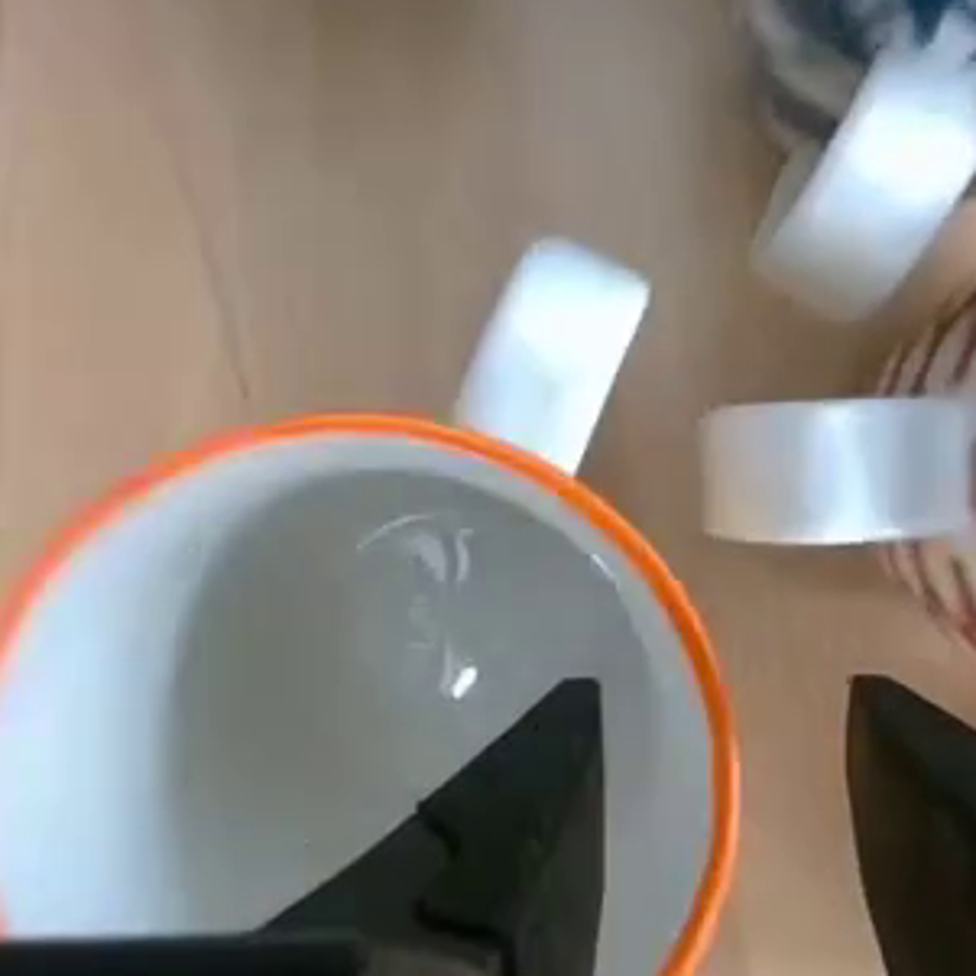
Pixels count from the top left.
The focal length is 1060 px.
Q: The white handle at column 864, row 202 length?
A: 1.3 inches.
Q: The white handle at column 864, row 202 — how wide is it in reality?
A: 0.6 inches.
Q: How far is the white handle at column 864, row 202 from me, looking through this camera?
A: 5.0 inches.
